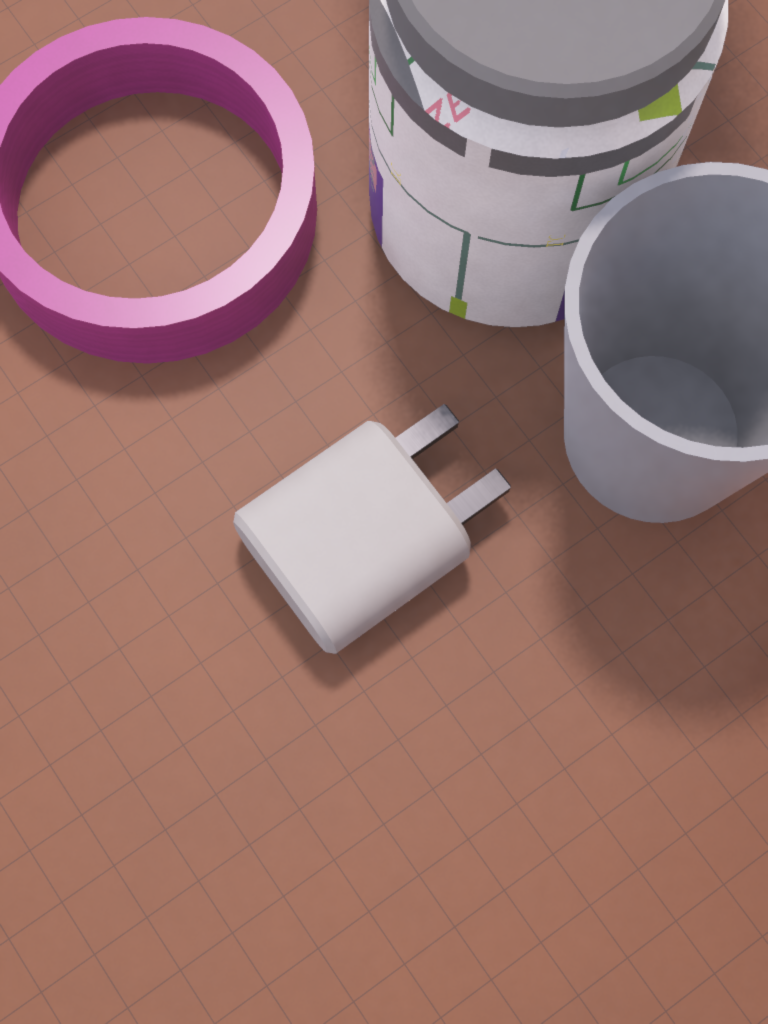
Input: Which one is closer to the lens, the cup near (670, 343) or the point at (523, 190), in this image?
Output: the point at (523, 190)
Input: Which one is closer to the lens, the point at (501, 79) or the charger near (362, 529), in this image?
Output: the point at (501, 79)
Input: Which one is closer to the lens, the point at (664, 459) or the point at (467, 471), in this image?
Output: the point at (664, 459)
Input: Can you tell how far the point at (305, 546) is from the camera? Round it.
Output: 36 centimetres
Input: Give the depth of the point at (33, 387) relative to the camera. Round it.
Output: 40 centimetres
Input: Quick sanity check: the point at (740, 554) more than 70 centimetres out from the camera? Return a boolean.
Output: false
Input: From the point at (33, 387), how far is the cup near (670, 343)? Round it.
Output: 17 centimetres
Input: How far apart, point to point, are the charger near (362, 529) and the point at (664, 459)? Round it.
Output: 8 centimetres
